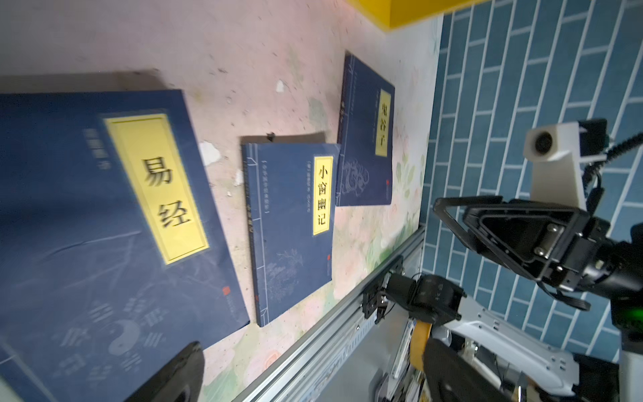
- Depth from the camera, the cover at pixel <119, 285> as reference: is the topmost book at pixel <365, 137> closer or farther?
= farther
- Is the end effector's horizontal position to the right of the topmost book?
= No.
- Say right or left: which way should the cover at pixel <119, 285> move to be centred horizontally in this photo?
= right
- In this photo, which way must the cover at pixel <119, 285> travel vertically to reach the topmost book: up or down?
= up
